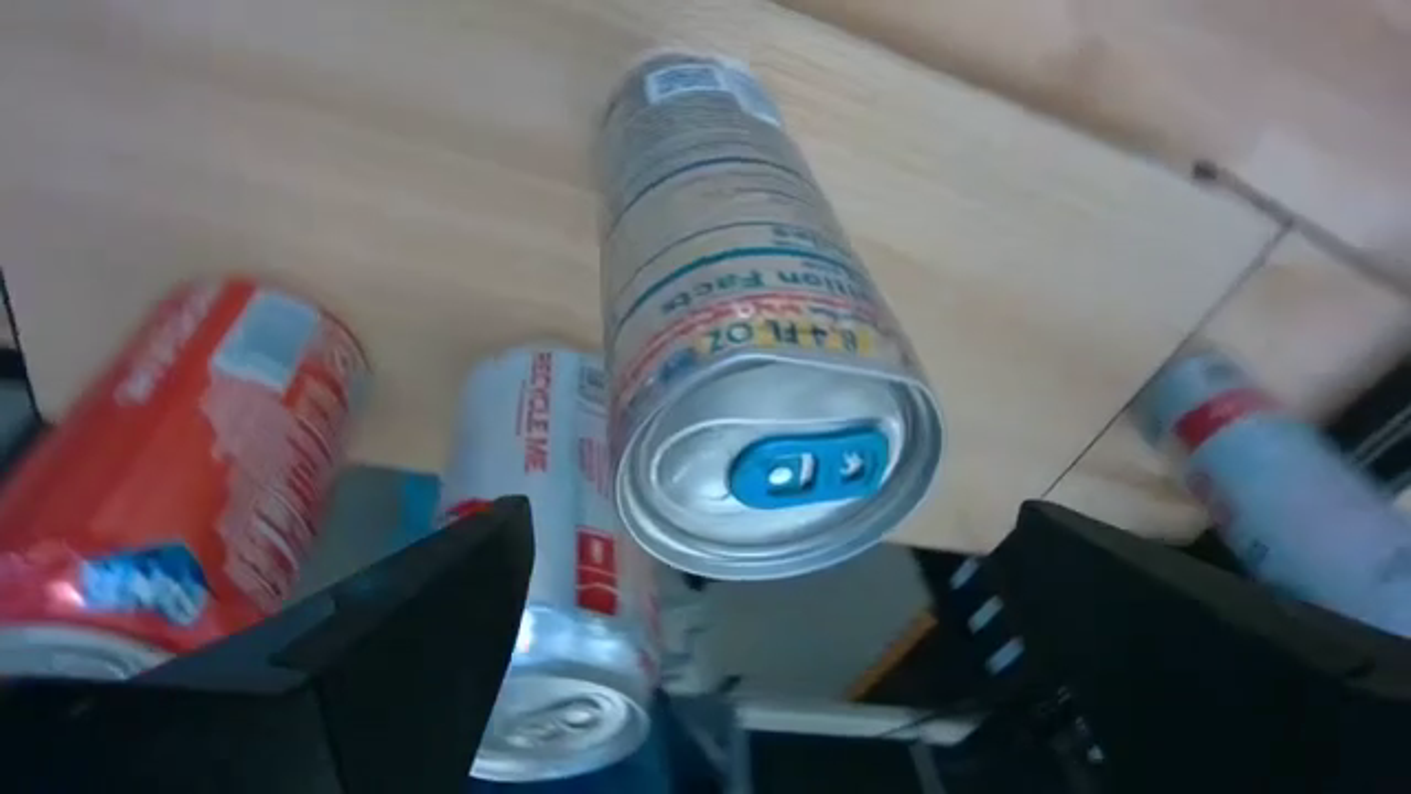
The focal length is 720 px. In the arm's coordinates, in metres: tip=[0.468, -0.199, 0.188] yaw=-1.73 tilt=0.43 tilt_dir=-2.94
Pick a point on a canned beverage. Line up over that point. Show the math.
Canned beverage: pixel (777, 411)
Spot straight below the gripper: (769, 498)
Gap right in the image ≈ 0.000 m
Gap up in the image ≈ 0.017 m
Image right, in the arm's axes = (cos(yaw), sin(yaw)) = (cos(-1.73), sin(-1.73)) = (-0.159, -0.987)
Image up, in the arm's axes = (-sin(yaw), cos(yaw)) = (0.987, -0.159)
Move = gap right * image right + gap up * image up = 0.000 * (-0.159, -0.987) + 0.017 * (0.987, -0.159) = (0.017, -0.003) m
Target = tip + move = (0.468, -0.199) + (0.017, -0.003) = (0.485, -0.202) m
Distance to move = sqrt(0.017^2 + (-0.003)^2) = 0.017 m
Lined up already (within 0.02 m)? 0.017 < 0.02, so yes
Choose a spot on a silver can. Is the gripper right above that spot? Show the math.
Silver can: pixel (1315, 530)
Spot straight below the gripper: (769, 498)
Gap right in the image ≈ 0.249 m
Gap up in the image ≈ -0.146 m
Image right, in the arm's axes = (cos(yaw), sin(yaw)) = (cos(-1.73), sin(-1.73)) = (-0.159, -0.987)
Image up, in the arm's axes = (-sin(yaw), cos(yaw)) = (0.987, -0.159)
Move = gap right * image right + gap up * image up = 0.249 * (-0.159, -0.987) + (-0.146) * (0.987, -0.159) = (-0.184, -0.223) m
Target = tip + move = (0.468, -0.199) + (-0.184, -0.223) = (0.284, -0.422) m
Distance to move = sqrt((-0.184)^2 + (-0.223)^2) = 0.289 m
Lined up (within 0.02 m)? 0.289 >= 0.02, so no
